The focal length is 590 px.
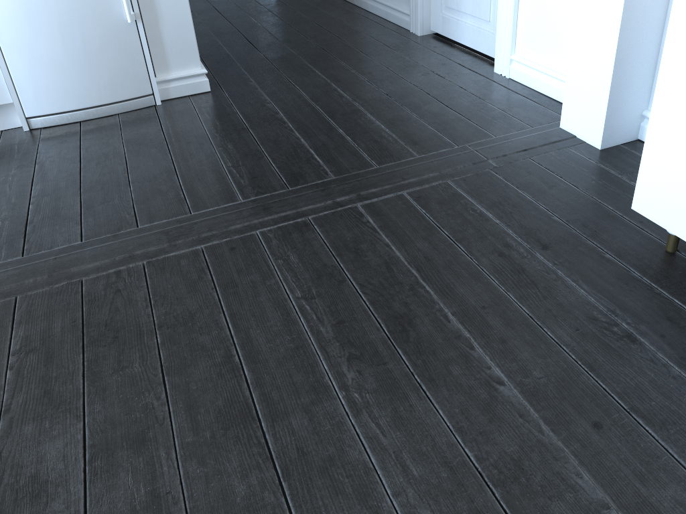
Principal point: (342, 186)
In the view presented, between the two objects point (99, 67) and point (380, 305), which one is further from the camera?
point (99, 67)

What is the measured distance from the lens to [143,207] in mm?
2043

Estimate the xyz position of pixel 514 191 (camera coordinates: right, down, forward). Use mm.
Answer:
(572, 14, 1965)

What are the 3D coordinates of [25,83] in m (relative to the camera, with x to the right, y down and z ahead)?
(-1.42, -0.46, 2.64)

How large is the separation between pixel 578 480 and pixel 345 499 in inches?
16.7

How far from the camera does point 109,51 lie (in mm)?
2700

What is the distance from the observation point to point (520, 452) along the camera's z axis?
1.13 metres

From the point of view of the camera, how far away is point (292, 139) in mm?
2446

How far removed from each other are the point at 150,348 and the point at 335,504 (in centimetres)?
62

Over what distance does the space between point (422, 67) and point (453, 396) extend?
7.09 feet

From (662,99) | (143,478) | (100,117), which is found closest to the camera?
(143,478)

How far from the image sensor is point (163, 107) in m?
2.88

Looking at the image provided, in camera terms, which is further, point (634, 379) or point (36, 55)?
point (36, 55)

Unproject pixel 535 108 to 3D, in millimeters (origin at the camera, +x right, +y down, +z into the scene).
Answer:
(832, -337, 2548)

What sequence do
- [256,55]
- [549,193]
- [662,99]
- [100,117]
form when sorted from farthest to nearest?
[256,55], [100,117], [549,193], [662,99]

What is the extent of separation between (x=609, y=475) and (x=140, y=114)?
243cm

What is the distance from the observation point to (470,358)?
1.34 metres

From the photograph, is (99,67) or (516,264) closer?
(516,264)

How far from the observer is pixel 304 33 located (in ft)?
12.7

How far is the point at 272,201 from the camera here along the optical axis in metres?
2.02

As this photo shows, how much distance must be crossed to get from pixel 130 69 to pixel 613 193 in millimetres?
2144

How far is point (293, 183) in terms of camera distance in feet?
6.95

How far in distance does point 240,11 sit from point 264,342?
3655 mm
